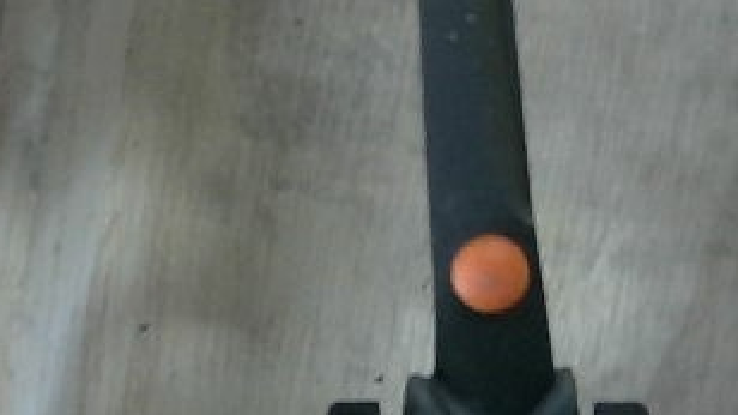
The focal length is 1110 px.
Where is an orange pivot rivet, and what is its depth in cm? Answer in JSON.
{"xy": [492, 269], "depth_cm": 14.2}
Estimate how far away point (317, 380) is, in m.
0.209
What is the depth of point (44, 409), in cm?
19.9
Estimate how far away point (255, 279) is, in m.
0.208
